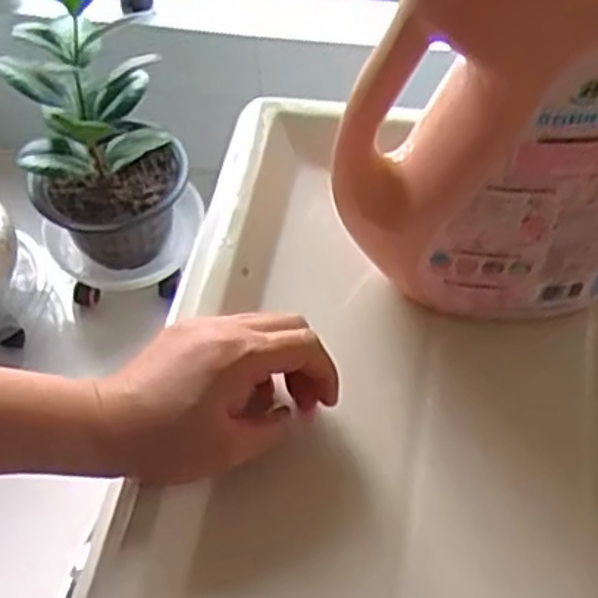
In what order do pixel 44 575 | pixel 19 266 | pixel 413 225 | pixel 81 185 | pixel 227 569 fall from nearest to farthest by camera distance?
pixel 227 569
pixel 413 225
pixel 44 575
pixel 81 185
pixel 19 266

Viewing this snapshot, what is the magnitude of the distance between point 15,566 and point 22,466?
3.286ft

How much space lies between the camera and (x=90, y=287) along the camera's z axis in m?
1.616

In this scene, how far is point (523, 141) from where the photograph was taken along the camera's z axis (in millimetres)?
404

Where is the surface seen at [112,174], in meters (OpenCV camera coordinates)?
(-0.320, -0.213, 1.486)

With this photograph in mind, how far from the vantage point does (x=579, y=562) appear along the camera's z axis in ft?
1.425

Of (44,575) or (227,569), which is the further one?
(44,575)

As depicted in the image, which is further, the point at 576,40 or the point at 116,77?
the point at 116,77

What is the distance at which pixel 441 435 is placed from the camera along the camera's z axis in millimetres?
468

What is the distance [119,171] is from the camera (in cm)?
147.5

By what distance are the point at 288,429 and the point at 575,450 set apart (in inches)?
6.11

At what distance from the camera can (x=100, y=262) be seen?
61.35 inches

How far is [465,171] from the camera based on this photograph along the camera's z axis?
433mm

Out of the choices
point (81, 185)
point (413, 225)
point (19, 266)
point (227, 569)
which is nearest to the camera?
point (227, 569)

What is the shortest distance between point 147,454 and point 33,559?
1.006 meters

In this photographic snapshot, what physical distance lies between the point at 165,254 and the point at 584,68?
125.2 cm

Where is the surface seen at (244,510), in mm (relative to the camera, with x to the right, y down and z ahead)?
(-28, 108, 433)

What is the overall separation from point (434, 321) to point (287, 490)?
0.152 m

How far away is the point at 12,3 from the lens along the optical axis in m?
1.573

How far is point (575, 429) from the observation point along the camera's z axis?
0.467m

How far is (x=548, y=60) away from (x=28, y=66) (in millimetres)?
1152

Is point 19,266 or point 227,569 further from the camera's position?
point 19,266

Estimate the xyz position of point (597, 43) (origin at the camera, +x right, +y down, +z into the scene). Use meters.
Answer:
(0.122, -0.104, 0.362)
